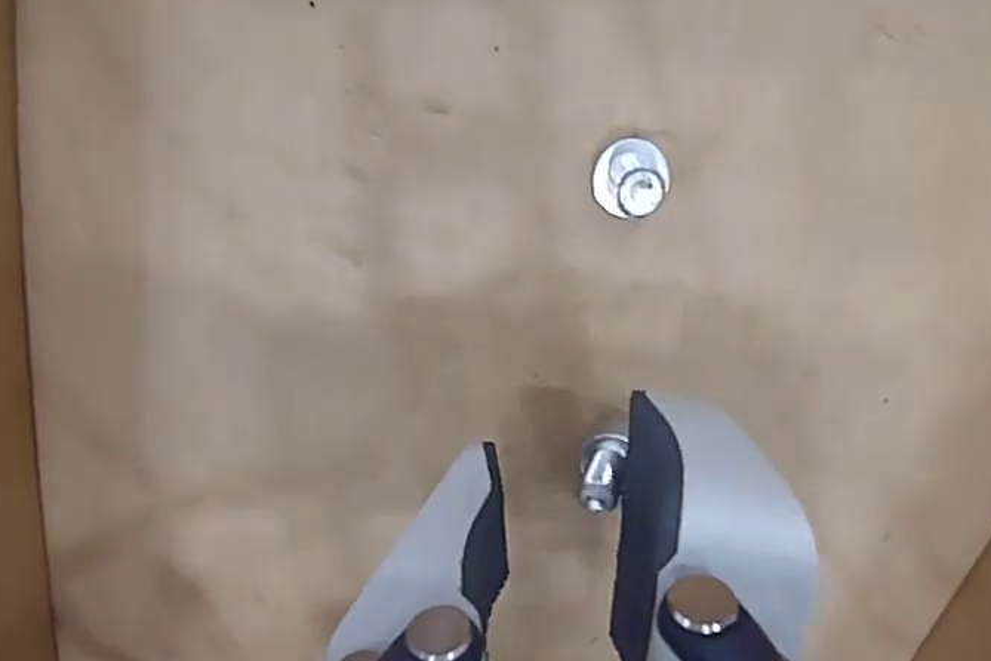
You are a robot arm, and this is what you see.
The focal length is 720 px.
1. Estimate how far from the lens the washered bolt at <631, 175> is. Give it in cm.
About 12.2 centimetres.
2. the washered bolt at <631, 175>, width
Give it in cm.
About 1.4 centimetres.
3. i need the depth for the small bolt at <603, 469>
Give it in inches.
About 5.6 inches.
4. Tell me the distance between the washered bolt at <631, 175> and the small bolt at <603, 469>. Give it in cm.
About 5.6 centimetres.
